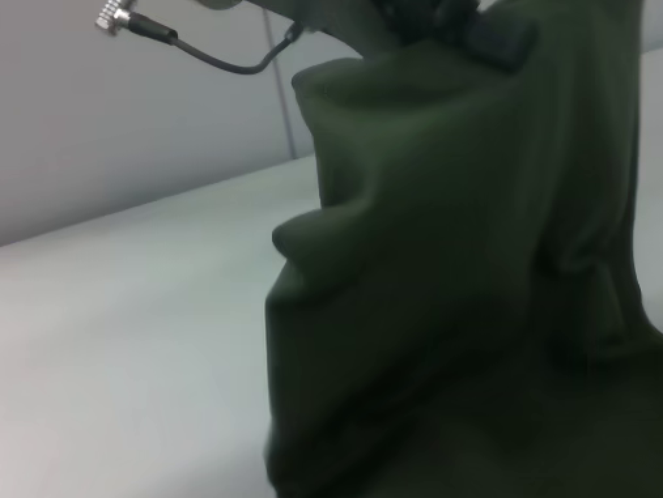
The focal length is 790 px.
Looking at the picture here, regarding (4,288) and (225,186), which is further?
(225,186)

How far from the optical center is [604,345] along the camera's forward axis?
1.345ft

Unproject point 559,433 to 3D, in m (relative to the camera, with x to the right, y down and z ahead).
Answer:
(0.103, 0.084, 0.357)

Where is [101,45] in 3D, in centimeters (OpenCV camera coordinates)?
(-21.9, -19.5, 77.6)

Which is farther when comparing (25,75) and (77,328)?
(25,75)

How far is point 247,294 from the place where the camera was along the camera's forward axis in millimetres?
583

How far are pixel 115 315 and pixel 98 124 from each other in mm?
280

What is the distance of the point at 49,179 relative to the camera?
2.636 ft

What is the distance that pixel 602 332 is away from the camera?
0.410 metres

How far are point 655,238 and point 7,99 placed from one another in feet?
1.923

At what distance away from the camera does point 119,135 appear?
813 mm

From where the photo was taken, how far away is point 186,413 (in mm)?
454

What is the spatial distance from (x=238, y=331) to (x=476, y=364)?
190 mm

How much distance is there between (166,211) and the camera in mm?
795

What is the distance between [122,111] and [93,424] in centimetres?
42.5

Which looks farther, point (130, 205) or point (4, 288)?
point (130, 205)

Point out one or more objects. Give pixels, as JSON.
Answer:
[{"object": "raised cloth", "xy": [460, 275]}]

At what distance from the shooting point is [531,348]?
412mm
